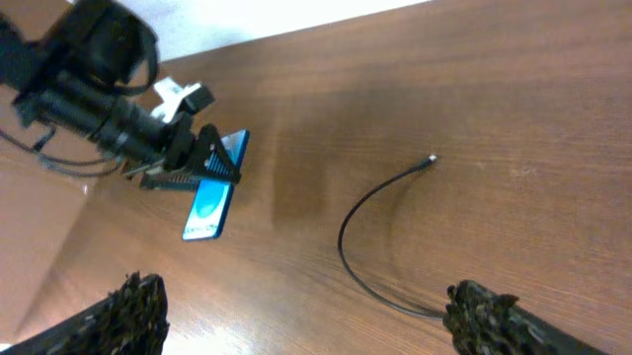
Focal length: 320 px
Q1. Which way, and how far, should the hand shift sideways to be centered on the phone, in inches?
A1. That's 5.0 inches left.

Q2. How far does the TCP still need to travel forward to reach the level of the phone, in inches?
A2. That'd be 11.3 inches.

